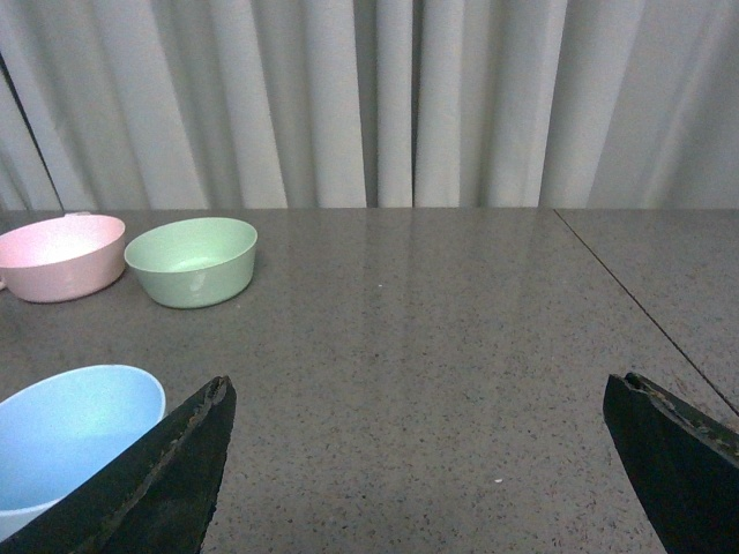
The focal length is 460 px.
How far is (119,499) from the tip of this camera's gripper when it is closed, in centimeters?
5.7

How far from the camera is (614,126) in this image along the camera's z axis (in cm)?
59.7

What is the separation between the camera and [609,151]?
0.616m

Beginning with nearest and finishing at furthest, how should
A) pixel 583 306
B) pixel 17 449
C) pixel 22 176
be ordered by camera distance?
1. pixel 17 449
2. pixel 583 306
3. pixel 22 176

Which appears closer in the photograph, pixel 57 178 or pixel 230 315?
pixel 230 315

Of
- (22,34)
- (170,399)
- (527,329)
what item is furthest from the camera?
(22,34)

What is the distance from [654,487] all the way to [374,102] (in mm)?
564

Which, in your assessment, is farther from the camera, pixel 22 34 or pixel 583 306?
pixel 22 34

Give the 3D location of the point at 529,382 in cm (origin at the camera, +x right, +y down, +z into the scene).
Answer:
(11.4, 7.1, 32.7)

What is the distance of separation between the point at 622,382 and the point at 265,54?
1.850 ft

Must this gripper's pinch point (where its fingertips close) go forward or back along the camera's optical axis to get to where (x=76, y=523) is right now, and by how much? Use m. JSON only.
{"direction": "back", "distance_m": 0.041}

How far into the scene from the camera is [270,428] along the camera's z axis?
0.291 m

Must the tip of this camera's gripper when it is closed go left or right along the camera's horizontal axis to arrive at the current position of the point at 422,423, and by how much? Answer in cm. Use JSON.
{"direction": "right", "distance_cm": 2.6}

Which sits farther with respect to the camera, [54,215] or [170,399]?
[54,215]

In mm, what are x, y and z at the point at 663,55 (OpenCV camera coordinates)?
(358, -276, 555)

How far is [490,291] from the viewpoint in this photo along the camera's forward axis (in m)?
0.439

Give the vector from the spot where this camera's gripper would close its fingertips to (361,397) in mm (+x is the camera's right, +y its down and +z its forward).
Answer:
(-13, 56, 215)

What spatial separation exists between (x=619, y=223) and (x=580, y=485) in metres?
0.437

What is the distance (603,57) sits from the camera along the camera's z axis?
0.538 m

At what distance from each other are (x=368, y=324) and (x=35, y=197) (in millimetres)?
534

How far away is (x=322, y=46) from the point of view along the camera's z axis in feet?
1.708

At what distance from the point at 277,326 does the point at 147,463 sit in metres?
0.324

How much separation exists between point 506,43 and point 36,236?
0.562 m

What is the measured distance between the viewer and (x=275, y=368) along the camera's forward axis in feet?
1.125

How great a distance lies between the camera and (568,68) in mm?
559

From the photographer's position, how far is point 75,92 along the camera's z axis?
56.7 centimetres

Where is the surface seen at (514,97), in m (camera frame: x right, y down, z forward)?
(0.178, -0.228, 0.564)
